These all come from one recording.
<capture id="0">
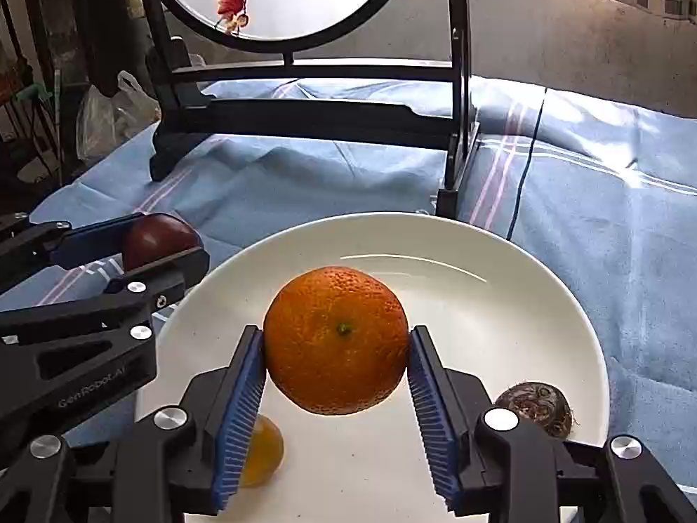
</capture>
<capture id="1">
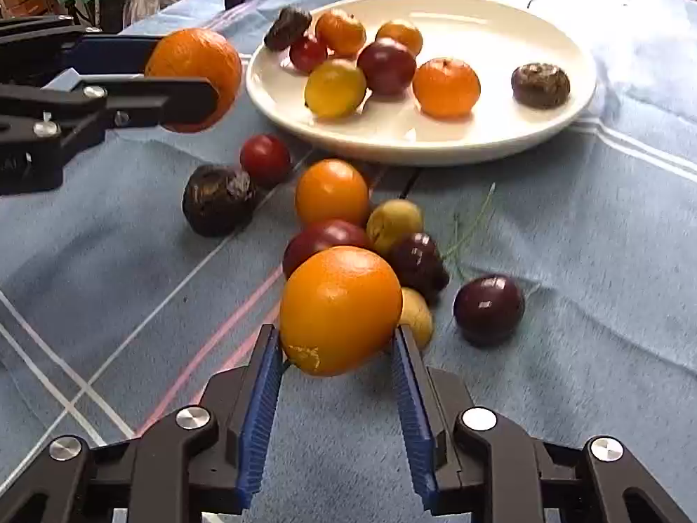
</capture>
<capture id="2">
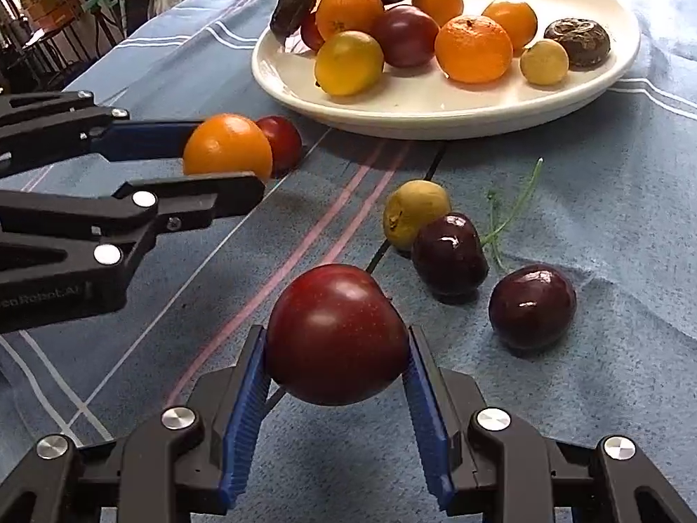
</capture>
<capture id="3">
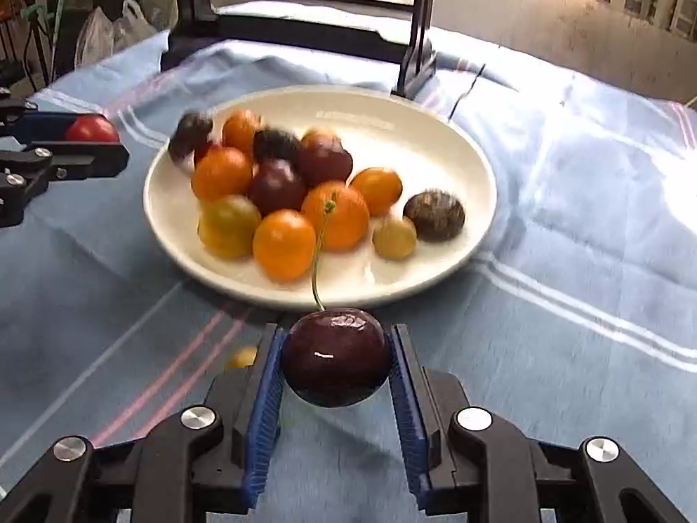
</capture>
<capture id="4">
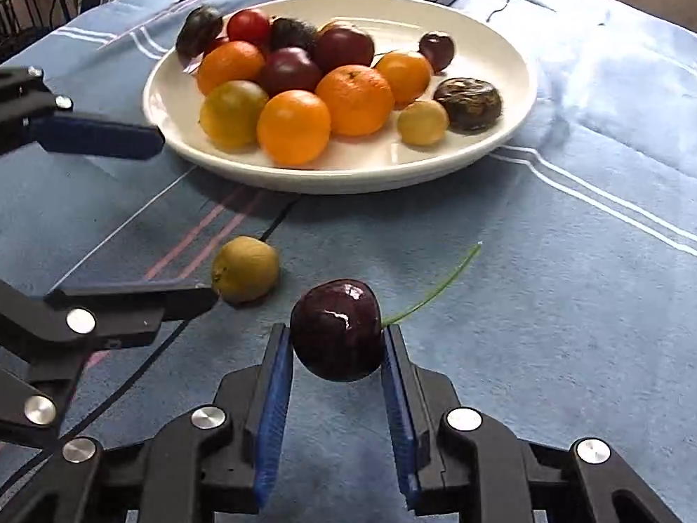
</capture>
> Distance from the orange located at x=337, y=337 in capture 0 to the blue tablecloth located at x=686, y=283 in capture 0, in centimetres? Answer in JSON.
{"result_cm": 30.0}
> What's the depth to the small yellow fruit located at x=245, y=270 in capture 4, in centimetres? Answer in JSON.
{"result_cm": 16.7}
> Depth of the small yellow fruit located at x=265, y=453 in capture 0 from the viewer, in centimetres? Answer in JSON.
{"result_cm": 17.9}
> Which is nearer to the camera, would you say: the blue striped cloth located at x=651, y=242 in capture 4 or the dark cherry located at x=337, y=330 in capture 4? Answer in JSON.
{"result": "dark cherry"}
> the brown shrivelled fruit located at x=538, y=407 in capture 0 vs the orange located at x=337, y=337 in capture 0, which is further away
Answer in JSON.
{"result": "brown shrivelled fruit"}
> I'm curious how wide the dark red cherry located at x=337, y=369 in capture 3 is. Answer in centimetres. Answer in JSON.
{"result_cm": 2.9}
